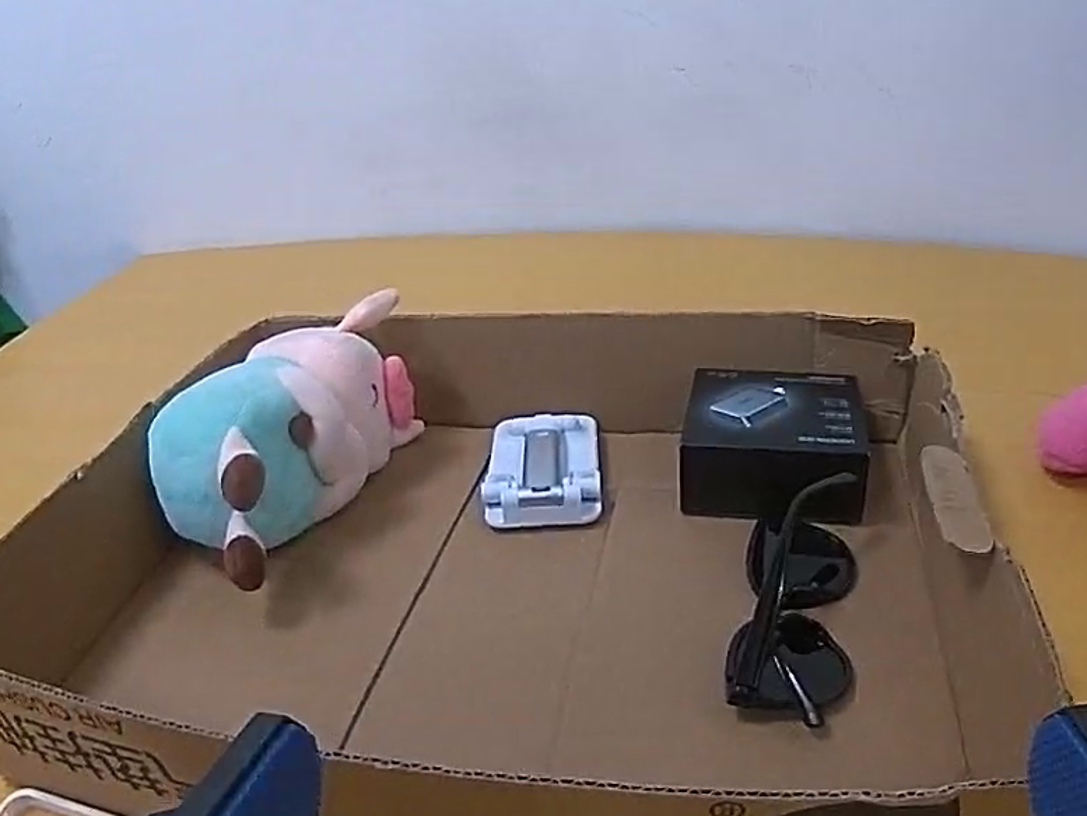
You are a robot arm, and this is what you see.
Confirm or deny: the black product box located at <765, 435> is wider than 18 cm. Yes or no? no
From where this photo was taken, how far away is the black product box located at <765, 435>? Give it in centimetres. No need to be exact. about 45 cm
